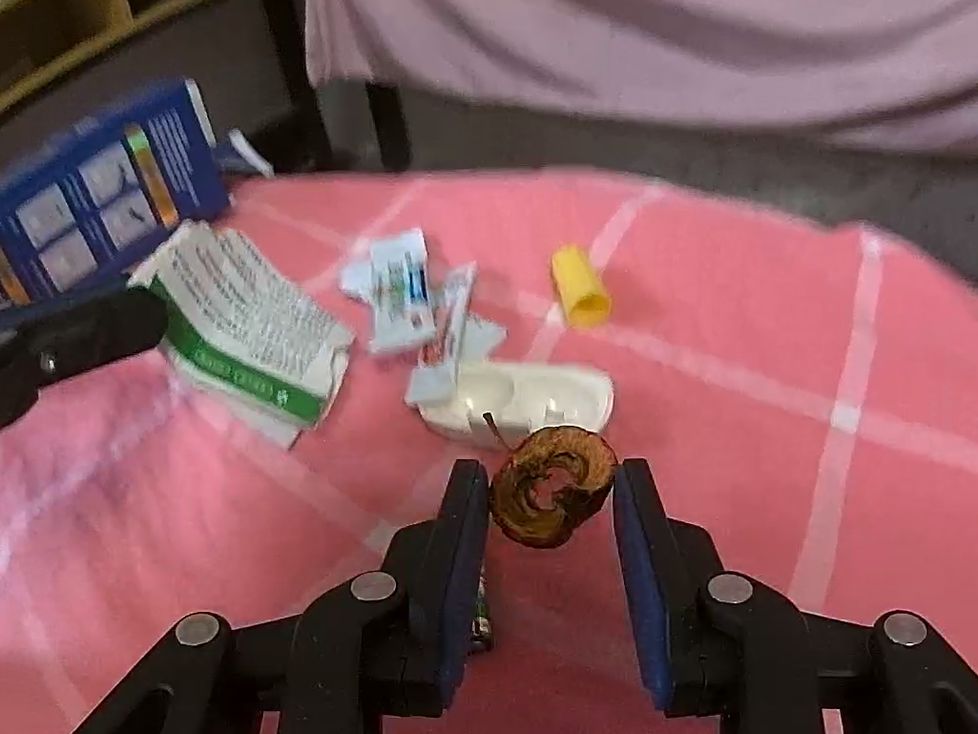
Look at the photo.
Q1. Set the gripper width for the browned apple core: how wide is it? Report lengths in m.
A1. around 0.028m

Q2. Which lies at a shorter distance from the camera: the browned apple core or the white open case?
A2. the browned apple core

Q3. Compute the norm of the vector from the flattened green-and-white carton located at (253, 338) to the browned apple core located at (553, 486). Report lengths in m.
A3. around 0.107m

